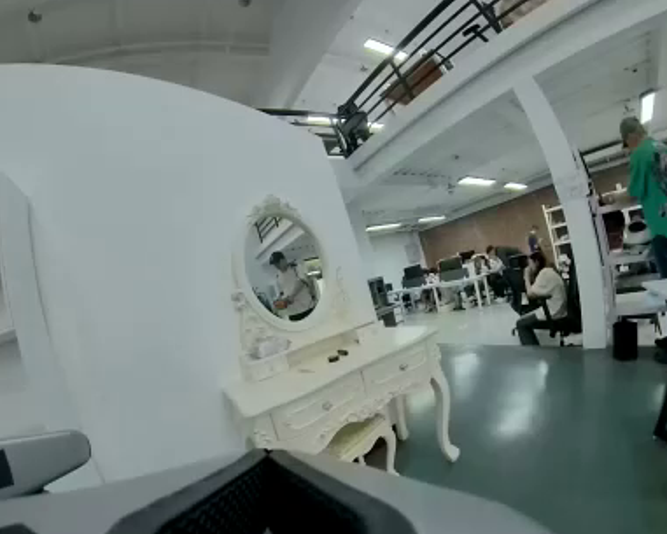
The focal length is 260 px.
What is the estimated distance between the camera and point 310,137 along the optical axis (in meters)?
1.677

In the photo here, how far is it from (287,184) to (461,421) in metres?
1.894

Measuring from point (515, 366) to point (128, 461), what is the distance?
3.068 meters

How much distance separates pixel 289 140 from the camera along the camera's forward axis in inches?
61.69

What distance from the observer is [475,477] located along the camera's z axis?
3.349 ft

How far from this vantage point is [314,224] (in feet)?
4.917

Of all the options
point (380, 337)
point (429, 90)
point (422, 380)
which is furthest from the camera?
point (429, 90)

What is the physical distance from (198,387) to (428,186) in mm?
4926

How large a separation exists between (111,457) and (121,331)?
576mm

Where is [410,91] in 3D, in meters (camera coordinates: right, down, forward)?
(0.997, -2.144, 3.113)

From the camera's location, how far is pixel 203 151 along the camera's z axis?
122.8 cm

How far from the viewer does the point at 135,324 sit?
900 millimetres

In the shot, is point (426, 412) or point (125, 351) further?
point (426, 412)

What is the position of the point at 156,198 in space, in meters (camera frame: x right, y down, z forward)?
(-0.789, -0.348, 1.048)

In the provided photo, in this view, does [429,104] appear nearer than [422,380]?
No

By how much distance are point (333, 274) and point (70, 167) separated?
1.427m

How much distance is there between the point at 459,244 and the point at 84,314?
22.431ft

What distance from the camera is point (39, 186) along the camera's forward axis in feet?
2.416

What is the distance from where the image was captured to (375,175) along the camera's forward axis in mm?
3786

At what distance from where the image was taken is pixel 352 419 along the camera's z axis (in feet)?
3.024

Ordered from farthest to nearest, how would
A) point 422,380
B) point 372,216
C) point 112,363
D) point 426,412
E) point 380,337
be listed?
1. point 372,216
2. point 426,412
3. point 380,337
4. point 422,380
5. point 112,363

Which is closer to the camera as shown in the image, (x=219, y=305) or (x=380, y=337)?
(x=219, y=305)

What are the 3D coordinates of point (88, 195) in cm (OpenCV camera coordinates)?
(-105.4, -38.0, 87.3)
